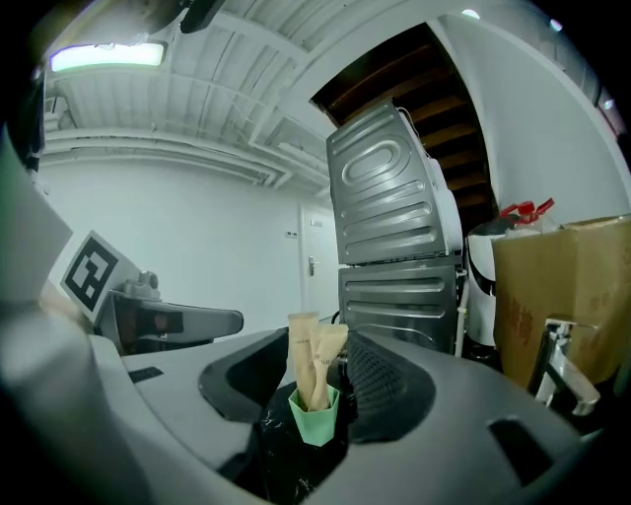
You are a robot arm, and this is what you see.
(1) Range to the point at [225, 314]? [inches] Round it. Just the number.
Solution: 5
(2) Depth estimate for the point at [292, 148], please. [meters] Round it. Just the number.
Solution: 1.49
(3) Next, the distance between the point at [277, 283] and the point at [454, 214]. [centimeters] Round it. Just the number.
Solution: 200
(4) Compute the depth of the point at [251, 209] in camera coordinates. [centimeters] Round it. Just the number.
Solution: 189
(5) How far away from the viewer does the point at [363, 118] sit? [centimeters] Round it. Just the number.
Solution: 61
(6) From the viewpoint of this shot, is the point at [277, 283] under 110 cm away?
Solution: No.
